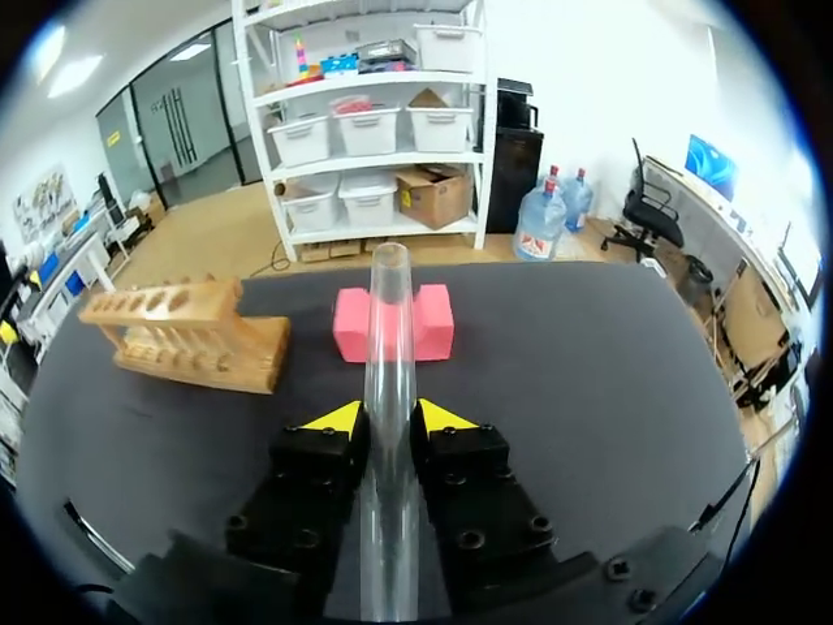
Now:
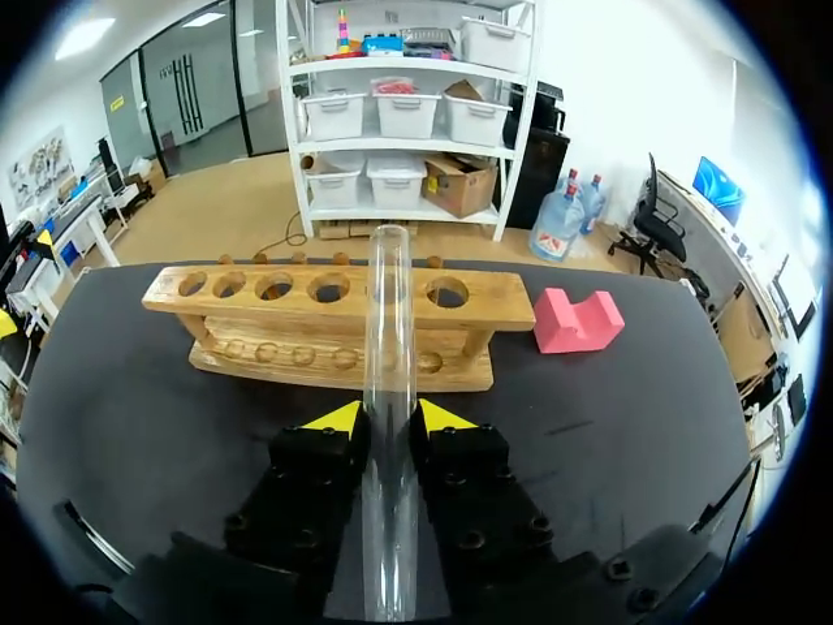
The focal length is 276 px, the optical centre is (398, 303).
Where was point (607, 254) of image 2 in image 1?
[599, 250]
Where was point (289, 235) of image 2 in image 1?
[274, 260]
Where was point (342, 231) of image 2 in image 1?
[323, 252]
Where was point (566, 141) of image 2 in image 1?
[540, 136]
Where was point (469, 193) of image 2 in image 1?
[441, 203]
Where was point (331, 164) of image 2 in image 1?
[306, 188]
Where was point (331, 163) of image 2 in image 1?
[305, 187]
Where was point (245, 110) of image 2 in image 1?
[235, 139]
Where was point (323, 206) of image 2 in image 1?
[302, 230]
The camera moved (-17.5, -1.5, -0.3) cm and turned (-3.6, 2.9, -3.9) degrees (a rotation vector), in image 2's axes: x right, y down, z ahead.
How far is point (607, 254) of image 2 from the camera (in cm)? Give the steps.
Same point in image 1: (599, 250)
Lens distortion: too large to triangulate
Estimated depth ~ 157.0 cm
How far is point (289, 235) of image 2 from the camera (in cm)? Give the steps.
Same point in image 1: (274, 260)
Lens distortion: too large to triangulate
Estimated depth ~ 159.0 cm
